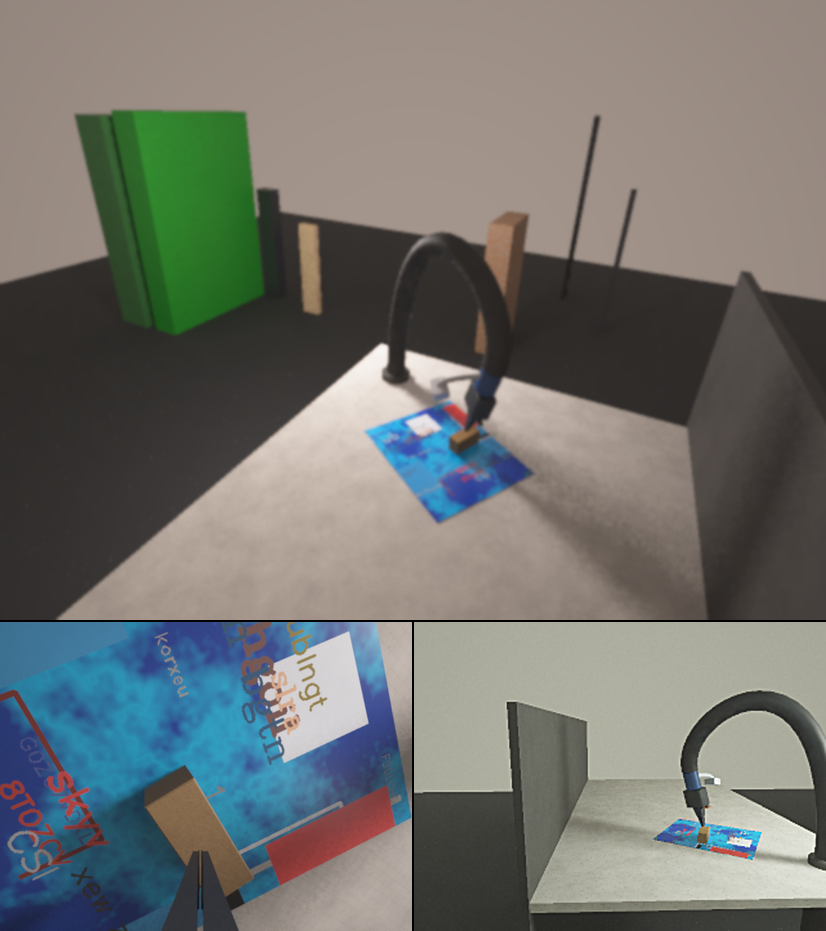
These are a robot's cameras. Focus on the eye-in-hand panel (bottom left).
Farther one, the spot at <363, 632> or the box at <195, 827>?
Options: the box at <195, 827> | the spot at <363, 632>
the spot at <363, 632>
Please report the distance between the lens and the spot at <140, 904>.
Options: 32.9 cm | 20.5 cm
20.5 cm
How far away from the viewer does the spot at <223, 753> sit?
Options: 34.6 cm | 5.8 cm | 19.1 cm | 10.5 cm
19.1 cm
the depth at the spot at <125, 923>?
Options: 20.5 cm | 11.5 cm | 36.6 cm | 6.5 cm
20.5 cm
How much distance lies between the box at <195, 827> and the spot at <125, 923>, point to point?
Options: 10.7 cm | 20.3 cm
10.7 cm
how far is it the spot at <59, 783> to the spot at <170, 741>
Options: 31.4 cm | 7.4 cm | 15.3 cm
7.4 cm
